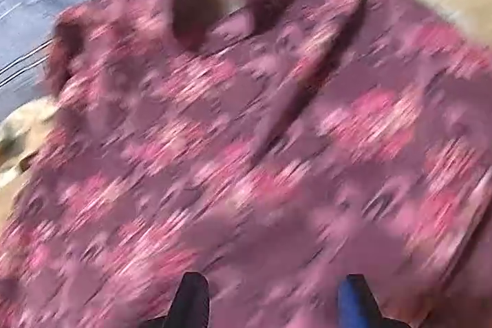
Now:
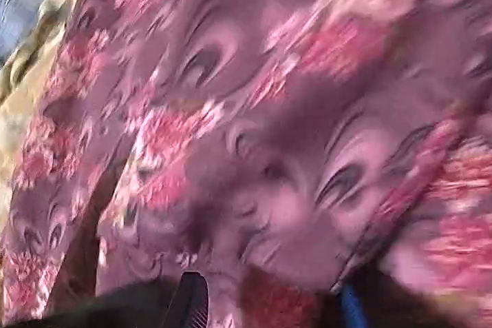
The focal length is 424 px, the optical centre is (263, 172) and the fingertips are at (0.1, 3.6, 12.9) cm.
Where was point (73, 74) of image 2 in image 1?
[18, 258]
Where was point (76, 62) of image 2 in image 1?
[21, 248]
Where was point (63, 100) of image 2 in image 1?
[8, 281]
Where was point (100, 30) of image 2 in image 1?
[45, 221]
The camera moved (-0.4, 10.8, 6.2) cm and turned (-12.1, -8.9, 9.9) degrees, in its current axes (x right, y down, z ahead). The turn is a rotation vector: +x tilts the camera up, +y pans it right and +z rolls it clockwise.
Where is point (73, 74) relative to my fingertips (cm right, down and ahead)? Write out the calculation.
In image 1: (18, 258)
Lens distortion: too large to triangulate
Depth ≈ 28.6 cm
Right of the camera ≈ -14.1 cm
Down from the camera ≈ -7.3 cm
From the fingertips = (right, down, depth) - fingertips = (-14.1, -7.3, 28.6) - (0.1, 3.6, 12.9) = (-14.2, -10.9, 15.7) cm
Would closing now pinch that exact spot? no
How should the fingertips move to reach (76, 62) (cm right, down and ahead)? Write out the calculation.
In image 1: (21, 248)
Lens distortion: too large to triangulate
Depth ≈ 29.0 cm
Right of the camera ≈ -14.2 cm
Down from the camera ≈ -8.3 cm
From the fingertips = (right, down, depth) - fingertips = (-14.2, -8.3, 29.0) - (0.1, 3.6, 12.9) = (-14.3, -11.9, 16.1) cm
Would closing now pinch that exact spot? no
